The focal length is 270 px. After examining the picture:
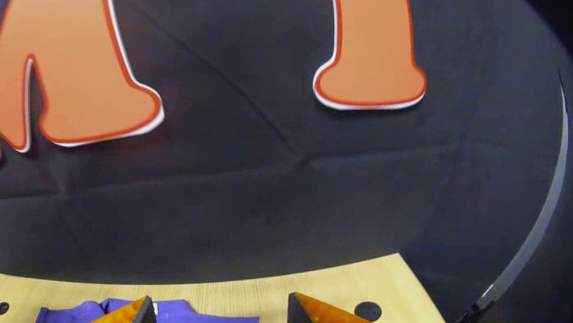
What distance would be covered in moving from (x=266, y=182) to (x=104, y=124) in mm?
206

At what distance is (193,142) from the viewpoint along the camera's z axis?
0.27 meters

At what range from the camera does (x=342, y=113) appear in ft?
0.97

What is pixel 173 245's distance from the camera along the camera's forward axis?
0.37m

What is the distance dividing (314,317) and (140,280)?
1.581ft

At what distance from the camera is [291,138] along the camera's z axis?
0.986ft

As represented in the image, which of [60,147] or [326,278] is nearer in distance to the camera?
[60,147]

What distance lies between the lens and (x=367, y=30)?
0.25m

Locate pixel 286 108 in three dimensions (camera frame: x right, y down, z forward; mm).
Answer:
(3, -63, 277)

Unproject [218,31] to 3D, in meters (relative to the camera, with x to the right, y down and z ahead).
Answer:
(-0.052, -0.137, 0.213)

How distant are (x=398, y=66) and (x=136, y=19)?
0.28 meters

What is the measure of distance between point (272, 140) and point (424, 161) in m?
0.25

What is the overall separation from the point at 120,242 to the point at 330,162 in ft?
1.13

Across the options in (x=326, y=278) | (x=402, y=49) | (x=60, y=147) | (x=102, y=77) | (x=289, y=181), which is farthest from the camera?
(x=326, y=278)

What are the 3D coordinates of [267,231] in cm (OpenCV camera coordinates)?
(-2.7, 12.0, 39.4)

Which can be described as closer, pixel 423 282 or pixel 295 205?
pixel 295 205

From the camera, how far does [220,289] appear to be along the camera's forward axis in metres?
0.46

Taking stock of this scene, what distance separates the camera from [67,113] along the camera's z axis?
0.659 feet

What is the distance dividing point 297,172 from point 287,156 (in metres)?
0.03

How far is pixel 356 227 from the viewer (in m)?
0.45

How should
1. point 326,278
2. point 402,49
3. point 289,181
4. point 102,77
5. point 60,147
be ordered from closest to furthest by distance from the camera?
point 102,77 < point 60,147 < point 402,49 < point 289,181 < point 326,278

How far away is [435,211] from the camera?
47.2cm

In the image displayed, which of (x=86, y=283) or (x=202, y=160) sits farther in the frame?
(x=86, y=283)
